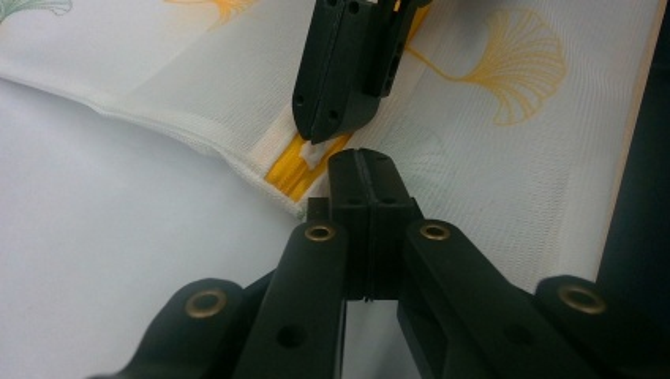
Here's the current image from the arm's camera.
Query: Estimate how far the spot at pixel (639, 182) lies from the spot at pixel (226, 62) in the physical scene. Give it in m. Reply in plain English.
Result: Around 0.156 meters.
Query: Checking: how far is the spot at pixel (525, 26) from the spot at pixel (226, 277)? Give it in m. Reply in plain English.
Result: It comes to 0.149 meters.
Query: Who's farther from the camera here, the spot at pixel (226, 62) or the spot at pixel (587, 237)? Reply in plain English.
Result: The spot at pixel (226, 62), by depth.
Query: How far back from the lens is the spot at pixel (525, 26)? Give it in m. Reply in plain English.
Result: Around 0.138 meters.
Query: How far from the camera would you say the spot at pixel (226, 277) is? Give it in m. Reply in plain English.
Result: About 0.106 meters.
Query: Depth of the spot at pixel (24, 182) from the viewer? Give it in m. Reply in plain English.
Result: Approximately 0.133 meters.
